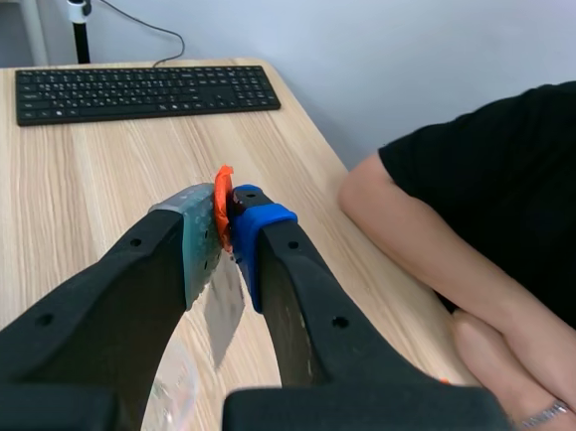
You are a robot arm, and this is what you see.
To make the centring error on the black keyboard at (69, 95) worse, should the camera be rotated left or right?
right
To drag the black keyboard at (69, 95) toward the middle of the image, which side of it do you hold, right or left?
right
